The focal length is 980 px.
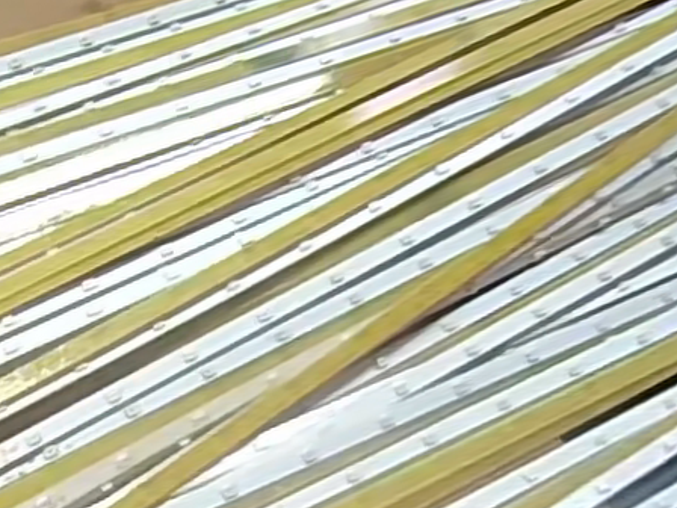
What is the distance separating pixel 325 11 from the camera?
33.1cm

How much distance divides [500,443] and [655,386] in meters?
0.054

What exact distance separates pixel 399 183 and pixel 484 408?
71 millimetres

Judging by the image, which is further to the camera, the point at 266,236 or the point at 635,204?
the point at 635,204

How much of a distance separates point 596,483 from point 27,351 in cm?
16.4

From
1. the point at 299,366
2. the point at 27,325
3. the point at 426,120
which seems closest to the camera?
the point at 27,325

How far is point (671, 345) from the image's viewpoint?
329 mm

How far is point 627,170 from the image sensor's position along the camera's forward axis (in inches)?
13.47

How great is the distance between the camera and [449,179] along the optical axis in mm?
319

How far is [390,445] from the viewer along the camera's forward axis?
29.1cm

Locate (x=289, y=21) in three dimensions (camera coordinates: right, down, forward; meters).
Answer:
(-0.018, -0.076, 0.326)

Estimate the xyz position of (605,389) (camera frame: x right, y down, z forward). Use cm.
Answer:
(7.4, 3.9, 31.6)

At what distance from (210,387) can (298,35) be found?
11.9cm

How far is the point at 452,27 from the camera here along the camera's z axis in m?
0.340

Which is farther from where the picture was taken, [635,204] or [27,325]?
[635,204]

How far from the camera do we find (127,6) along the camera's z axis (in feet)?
1.090

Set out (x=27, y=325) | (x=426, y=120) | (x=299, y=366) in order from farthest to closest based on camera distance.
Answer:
(x=426, y=120) → (x=299, y=366) → (x=27, y=325)

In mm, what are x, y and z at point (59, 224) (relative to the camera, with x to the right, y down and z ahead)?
(-81, -9, 277)

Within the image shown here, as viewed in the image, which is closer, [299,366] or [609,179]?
[299,366]

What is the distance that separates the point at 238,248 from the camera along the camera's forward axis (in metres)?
0.291

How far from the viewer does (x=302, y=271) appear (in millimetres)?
297

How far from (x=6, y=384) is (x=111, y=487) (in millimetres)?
40
